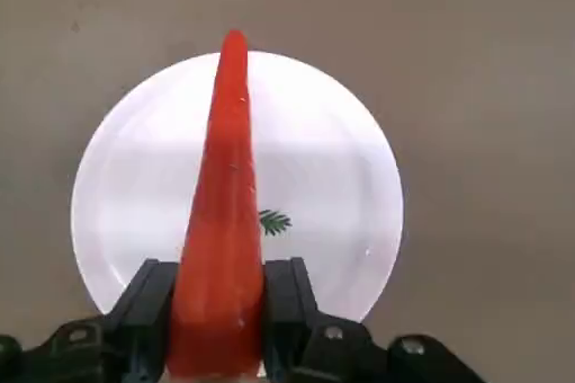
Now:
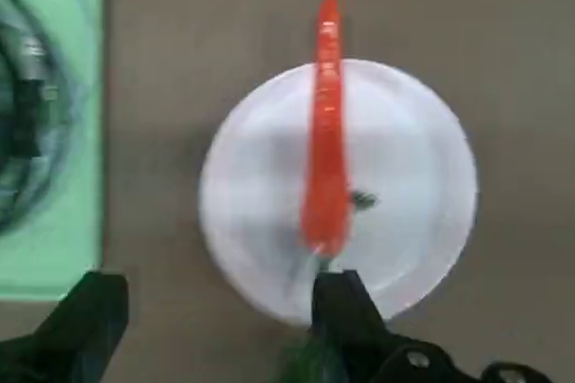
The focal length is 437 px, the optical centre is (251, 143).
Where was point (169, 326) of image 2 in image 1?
hidden
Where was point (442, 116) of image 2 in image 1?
[367, 130]
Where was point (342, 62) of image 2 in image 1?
[249, 59]
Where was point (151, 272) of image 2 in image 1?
[4, 312]
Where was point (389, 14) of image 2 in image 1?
[310, 6]
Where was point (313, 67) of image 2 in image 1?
[213, 62]
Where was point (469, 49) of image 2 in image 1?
[401, 53]
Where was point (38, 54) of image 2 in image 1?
out of view
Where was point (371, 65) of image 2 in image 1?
[284, 65]
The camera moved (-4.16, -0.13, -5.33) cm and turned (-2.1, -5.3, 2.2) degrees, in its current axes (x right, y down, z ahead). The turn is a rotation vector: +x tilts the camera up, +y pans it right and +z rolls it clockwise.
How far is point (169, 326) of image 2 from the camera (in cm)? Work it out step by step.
Same point in image 1: hidden, so can't triangulate
Depth ~ 31.9 cm
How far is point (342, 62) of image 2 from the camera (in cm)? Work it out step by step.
Same point in image 1: (249, 59)
Lens distortion: small
With the camera's turn undone = (249, 59) rotated by (2.1, 5.3, -2.2) degrees = (286, 41)
Parallax in x = 286 - 342 = -56 px
Pixels from centre = 286 - 251 = 35 px
Depth = (focal length * move right - pixels from centre * move ahead) / parallax = (437 * (-4.16) - 35 * (-5.33)) / (-56) = (-1817.92 - (-186.55)) / (-56) = -1631.37 / (-56) = 29.1 cm
